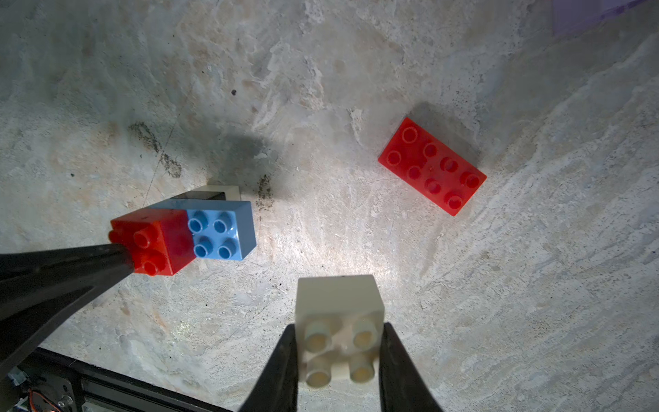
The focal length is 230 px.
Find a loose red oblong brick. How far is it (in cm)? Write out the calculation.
Pixel: (431, 168)
Opposite edges: (391, 138), (471, 197)
Apparent size = √((471 − 391)² + (197 − 138)²) = 99 px
Real size ≈ 6.2 cm
Distance = focal length × real size / apparent size = 230 × 6.2 / 99 = 14.4 cm
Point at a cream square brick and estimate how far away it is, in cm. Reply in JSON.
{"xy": [339, 311], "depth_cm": 8.4}
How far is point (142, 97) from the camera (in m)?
0.187
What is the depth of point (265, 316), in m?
0.227
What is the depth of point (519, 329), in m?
0.188
